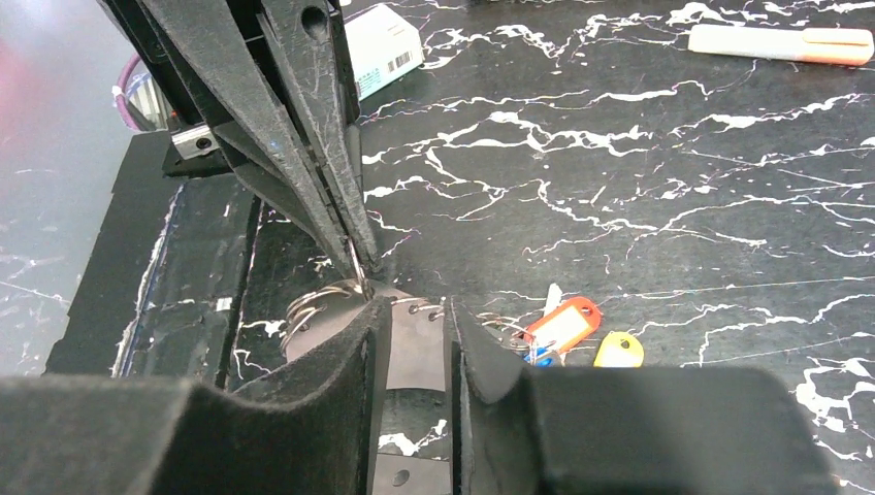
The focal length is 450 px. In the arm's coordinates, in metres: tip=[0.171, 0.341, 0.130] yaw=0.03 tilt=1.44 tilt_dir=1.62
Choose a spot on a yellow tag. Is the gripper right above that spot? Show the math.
Yellow tag: pixel (621, 351)
Where the gripper would land: (448, 395)
Offset right in the image ≈ 0.096 m
Offset up in the image ≈ 0.018 m
Image right, in the arm's axes = (cos(yaw), sin(yaw)) = (cos(0.03), sin(0.03)) = (1.000, 0.030)
Image up, in the arm's axes = (-sin(yaw), cos(yaw)) = (-0.030, 1.000)
Move = offset right × image right + offset up × image up = 0.096 × (1.000, 0.030) + 0.018 × (-0.030, 1.000) = (0.095, 0.021) m
Target = tip + move = (0.171, 0.341) + (0.095, 0.021) = (0.266, 0.362) m
Length of the move = √(0.095² + 0.021²) = 0.097 m
Lined up (within 0.02 m)? 0.097 ≥ 0.02, so no
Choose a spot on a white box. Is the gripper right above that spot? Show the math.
White box: pixel (384, 41)
Where the gripper would land: (448, 395)
Offset right in the image ≈ -0.042 m
Offset up in the image ≈ 0.268 m
Image right, in the arm's axes = (cos(yaw), sin(yaw)) = (cos(0.03), sin(0.03)) = (1.000, 0.030)
Image up, in the arm's axes = (-sin(yaw), cos(yaw)) = (-0.030, 1.000)
Move = offset right × image right + offset up × image up = -0.042 × (1.000, 0.030) + 0.268 × (-0.030, 1.000) = (-0.050, 0.267) m
Target = tip + move = (0.171, 0.341) + (-0.050, 0.267) = (0.121, 0.608) m
Length of the move = √((-0.050)² + 0.267²) = 0.272 m
Lined up (within 0.02 m)? 0.272 ≥ 0.02, so no
